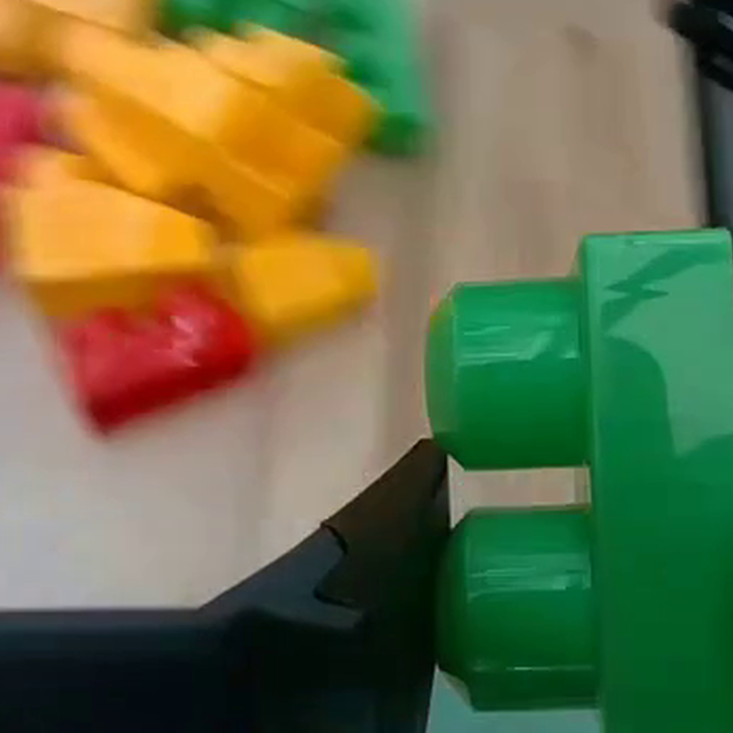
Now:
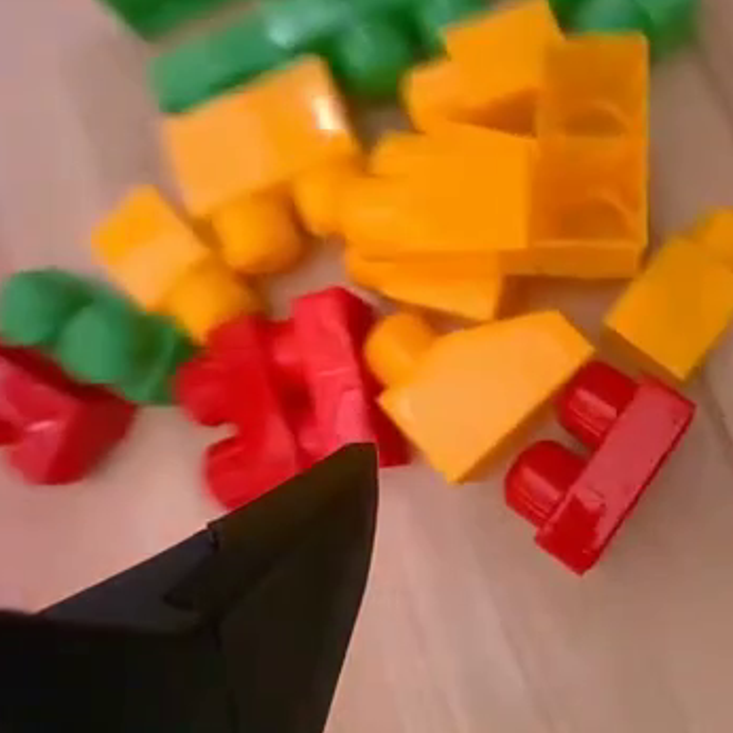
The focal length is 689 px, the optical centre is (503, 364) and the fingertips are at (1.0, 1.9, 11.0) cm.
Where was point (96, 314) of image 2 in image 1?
out of view
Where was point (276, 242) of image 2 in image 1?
[12, 37]
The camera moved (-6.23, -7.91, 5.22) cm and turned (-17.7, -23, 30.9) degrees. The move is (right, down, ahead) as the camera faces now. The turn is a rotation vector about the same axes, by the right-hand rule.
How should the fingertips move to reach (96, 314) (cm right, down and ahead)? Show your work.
Same point in image 1: out of view, so can't triangulate
Depth ≈ 23.5 cm
Right of the camera = (x - centre x) · depth / focal length = (96 - 503) · 23.5 / 689 = -13.9 cm
Down from the camera = (y - centre y) · depth / focal length = (314 - 364) · 23.5 / 689 = -1.7 cm
Offset = (right, down, depth) - fingertips = (-13.9, -1.7, 23.5) - (1.0, 1.9, 11.0) = (-14.9, -3.6, 12.5) cm
Between the fingers? no
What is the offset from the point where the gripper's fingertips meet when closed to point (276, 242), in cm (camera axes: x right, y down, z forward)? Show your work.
Same point in image 1: (12, 37)
Lens distortion: small
Without the rotation = (12, 37) rotated by (17.7, 23, -30.9) degrees = (172, 76)
Disparity in y = 76 - 242 = -166 px
Pixels from centre = 76 - 364 = -288 px
Depth = (focal length · move down - pixels from centre · move ahead) / disparity = (689 · (-7.91) - (-288) · 5.22) / (-166) = (-5449.99 - (-1503.36)) / (-166) = -3946.63 / (-166) = 23.8 cm
Right of the camera = (x - centre x) · depth / focal length = (276 - 503) · 23.8 / 689 = -7.8 cm
Down from the camera = (y - centre y) · depth / focal length = (242 - 364) · 23.8 / 689 = -4.2 cm
Offset = (right, down, depth) - fingertips = (-7.8, -4.2, 23.8) - (1.0, 1.9, 11.0) = (-8.8, -6.1, 12.8) cm
Between the fingers? no
